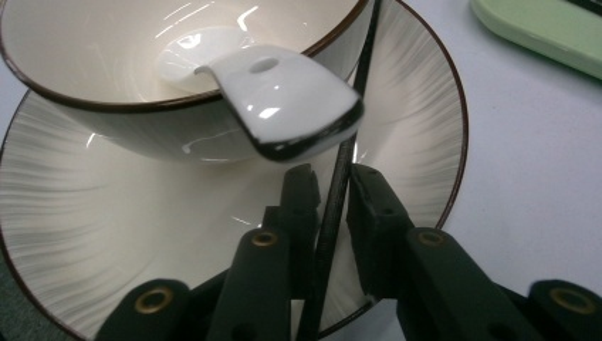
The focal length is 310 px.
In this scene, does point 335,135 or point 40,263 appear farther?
point 40,263

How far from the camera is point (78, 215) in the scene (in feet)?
0.417

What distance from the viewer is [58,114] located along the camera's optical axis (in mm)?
141

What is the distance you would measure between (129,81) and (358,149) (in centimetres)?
9.9

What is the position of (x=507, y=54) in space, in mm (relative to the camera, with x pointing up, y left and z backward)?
(61, -109, -162)

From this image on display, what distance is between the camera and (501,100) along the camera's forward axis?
0.149 meters

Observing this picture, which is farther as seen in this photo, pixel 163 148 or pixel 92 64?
pixel 92 64

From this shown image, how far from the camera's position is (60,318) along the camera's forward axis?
0.303ft

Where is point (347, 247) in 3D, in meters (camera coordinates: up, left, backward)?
(-0.027, -0.016, -0.106)

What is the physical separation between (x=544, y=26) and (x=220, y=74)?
0.616 feet

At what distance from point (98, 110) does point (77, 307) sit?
69 mm

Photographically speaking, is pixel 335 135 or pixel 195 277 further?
pixel 195 277

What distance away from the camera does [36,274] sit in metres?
0.102

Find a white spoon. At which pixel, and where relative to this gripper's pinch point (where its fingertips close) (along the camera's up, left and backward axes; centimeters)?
[284,91], offset (2.0, 1.2, 6.4)

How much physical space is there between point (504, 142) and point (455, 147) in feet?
0.162

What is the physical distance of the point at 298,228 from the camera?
74 mm

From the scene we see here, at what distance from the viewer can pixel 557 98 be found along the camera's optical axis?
5.80 inches

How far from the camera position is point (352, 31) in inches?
3.18
